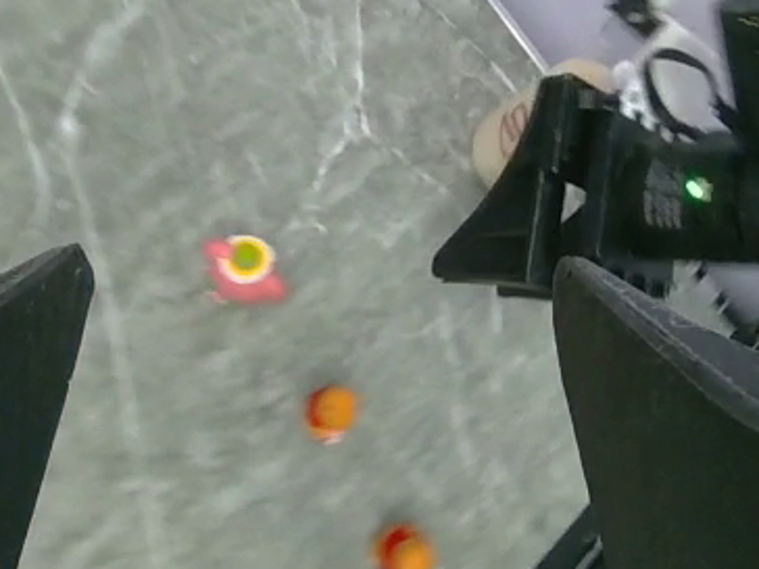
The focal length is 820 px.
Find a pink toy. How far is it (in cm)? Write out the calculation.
Position in the image: (242, 271)
Edges: (238, 237), (251, 302)
Apparent span = sqrt((251 - 238)^2 + (302 - 237)^2) = 66 px
Actual span ≈ 4.1 cm
Depth = focal length * actual span / apparent span = 820 * 4.1 / 66 = 50.9 cm
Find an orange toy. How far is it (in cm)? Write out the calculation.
Position in the image: (332, 407)
Edges: (305, 414), (357, 414)
Apparent span = 357 - 305 = 52 px
Actual span ≈ 3.4 cm
Depth = focal length * actual span / apparent span = 820 * 3.4 / 52 = 53.6 cm
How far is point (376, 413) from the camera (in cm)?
56.0
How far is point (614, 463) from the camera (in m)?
0.11
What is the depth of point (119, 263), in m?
0.53
